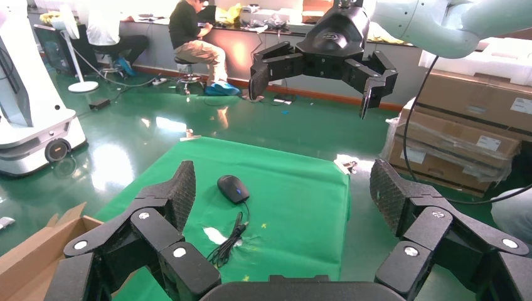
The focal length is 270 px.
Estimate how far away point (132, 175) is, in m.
2.063
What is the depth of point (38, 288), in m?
0.517
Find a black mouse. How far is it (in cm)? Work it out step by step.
Position in the image: (233, 187)
Endpoints: (225, 196), (241, 180)
Size in the image = sqrt((241 - 225)**2 + (196 - 180)**2) = 23 px
Physical size ~ 6.1 cm
Distance from the camera = focal length * physical size / size in the image = 270 * 6.1 / 23 = 71.6 cm
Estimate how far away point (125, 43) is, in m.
3.660
